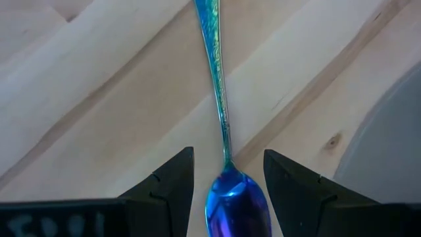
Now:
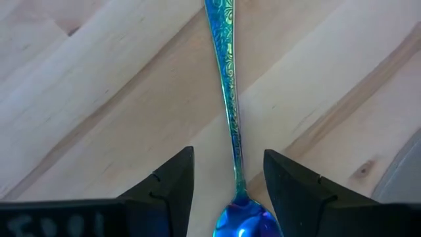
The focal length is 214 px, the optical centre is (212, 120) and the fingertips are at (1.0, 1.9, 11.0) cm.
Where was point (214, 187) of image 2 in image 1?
[204, 160]
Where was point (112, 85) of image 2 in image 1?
[109, 69]
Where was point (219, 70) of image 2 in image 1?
[207, 55]
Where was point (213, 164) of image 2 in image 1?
[202, 140]
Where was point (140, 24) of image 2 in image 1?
[135, 14]
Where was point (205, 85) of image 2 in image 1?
[195, 68]
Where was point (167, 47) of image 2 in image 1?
[160, 32]
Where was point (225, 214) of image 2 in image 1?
[216, 184]
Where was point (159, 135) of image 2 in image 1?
[153, 116]
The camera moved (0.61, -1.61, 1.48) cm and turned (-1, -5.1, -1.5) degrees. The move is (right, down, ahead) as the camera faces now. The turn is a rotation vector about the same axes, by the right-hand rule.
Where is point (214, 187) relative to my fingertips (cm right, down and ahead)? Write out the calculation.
In image 1: (204, 160)
Lens distortion: small
Without the rotation = (204, 160) rotated by (1, 5.1, 1.5) degrees = (222, 156)
Shift in y = 156 - 187 = -31 px
Pixels from centre = 156 - 120 = 36 px
Depth = (focal length * move down - pixels from centre * move ahead) / shift = (214 * (-1.61) - 36 * 1.48) / (-31) = (-344.54 - 53.28) / (-31) = -397.82 / (-31) = 12.8 cm
Right of the camera = (x - centre x) * depth / focal length = (214 - 212) * 12.8 / 214 = 0.1 cm
Down from the camera = (y - centre y) * depth / focal length = (187 - 120) * 12.8 / 214 = 4.0 cm
From the fingertips = (right, down, depth) - fingertips = (0.1, 4.0, 12.8) - (1.0, 1.9, 11.0) = (-0.9, 2.1, 1.8) cm
Would the fingertips close on that exact spot? no
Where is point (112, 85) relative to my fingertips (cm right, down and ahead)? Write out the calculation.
In image 1: (109, 69)
Lens distortion: small
Without the rotation = (109, 69) rotated by (1, 5.1, 1.5) degrees = (133, 65)
Shift in x = 133 - 112 = 21 px
Pixels from centre = 133 - 212 = -79 px
Depth = (focal length * move right - pixels from centre * move ahead) / shift = (214 * 0.61 - (-79) * 1.48) / 21 = (130.54 - (-116.92)) / 21 = 247.46 / 21 = 11.8 cm
Right of the camera = (x - centre x) * depth / focal length = (112 - 212) * 11.8 / 214 = -5.5 cm
Down from the camera = (y - centre y) * depth / focal length = (85 - 120) * 11.8 / 214 = -1.9 cm
From the fingertips = (right, down, depth) - fingertips = (-5.5, -1.9, 11.8) - (1.0, 1.9, 11.0) = (-6.5, -3.8, 0.8) cm
Would the fingertips close on that exact spot? no
